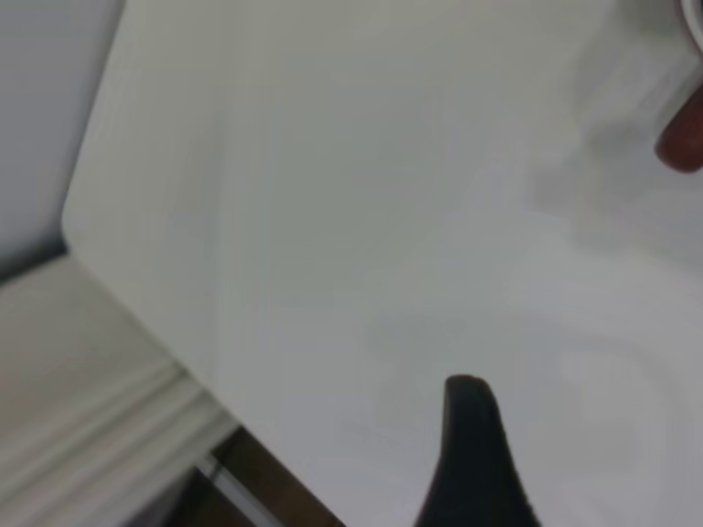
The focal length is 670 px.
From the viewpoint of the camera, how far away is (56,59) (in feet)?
1.361

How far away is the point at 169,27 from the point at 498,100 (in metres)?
0.204

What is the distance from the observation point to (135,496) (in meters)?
0.497

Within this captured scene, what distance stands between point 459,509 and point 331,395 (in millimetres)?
360

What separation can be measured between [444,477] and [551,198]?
25.0cm

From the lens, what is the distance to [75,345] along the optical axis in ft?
1.615

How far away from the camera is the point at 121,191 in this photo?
470mm

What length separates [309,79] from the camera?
1.192ft

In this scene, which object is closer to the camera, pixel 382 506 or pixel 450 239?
pixel 450 239

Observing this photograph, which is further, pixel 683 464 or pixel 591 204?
pixel 683 464

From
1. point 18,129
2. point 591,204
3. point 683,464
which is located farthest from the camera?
point 18,129

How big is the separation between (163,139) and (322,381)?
0.186m

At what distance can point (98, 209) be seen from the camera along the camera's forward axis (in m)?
0.490

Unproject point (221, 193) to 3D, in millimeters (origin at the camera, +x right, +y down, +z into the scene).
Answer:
(-87, -49, 424)

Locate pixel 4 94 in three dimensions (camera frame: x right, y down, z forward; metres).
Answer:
(-0.209, -0.105, 0.402)

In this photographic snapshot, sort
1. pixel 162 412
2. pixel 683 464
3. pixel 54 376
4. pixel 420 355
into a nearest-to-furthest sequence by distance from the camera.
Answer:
pixel 683 464 < pixel 420 355 < pixel 54 376 < pixel 162 412

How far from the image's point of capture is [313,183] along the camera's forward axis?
0.386m

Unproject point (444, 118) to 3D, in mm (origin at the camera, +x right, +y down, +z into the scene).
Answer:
(42, -76, 332)

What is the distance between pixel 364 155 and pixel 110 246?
0.234 meters

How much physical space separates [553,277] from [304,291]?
155mm

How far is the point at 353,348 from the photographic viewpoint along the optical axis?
415 mm

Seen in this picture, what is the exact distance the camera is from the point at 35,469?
0.445m
